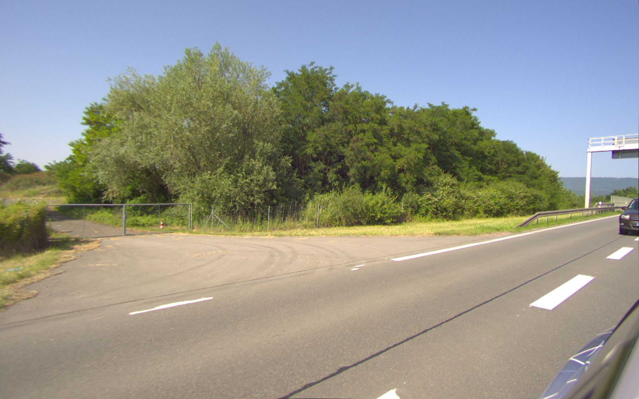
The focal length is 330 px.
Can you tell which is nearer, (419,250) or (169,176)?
(419,250)

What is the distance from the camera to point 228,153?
19544mm

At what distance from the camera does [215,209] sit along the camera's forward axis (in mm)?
19866

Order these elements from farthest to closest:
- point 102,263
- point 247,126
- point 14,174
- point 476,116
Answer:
point 14,174, point 476,116, point 247,126, point 102,263

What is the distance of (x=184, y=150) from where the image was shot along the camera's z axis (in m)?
19.1

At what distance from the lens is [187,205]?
797 inches

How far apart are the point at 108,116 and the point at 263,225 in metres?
20.7

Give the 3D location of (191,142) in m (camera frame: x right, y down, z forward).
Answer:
(-7.31, -3.01, 19.48)

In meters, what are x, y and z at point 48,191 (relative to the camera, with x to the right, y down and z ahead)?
(-45.78, -0.67, 56.76)

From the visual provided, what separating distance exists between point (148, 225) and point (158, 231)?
11.5ft

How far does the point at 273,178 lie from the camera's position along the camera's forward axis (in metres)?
20.1

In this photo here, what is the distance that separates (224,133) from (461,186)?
69.4ft

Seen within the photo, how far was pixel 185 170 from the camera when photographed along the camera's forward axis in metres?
22.4

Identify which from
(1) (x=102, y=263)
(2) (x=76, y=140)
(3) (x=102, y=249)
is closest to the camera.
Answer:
(1) (x=102, y=263)

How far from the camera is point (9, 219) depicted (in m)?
11.0

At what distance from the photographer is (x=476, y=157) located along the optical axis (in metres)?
43.0

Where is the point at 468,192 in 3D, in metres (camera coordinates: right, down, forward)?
(14.41, -0.29, 31.08)

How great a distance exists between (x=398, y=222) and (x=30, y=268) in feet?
73.8

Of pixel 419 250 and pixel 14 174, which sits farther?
pixel 14 174

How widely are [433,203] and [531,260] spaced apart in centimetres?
2006

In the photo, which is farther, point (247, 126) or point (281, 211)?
point (247, 126)

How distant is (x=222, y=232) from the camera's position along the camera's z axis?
17463mm

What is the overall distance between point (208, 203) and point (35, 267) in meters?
11.8
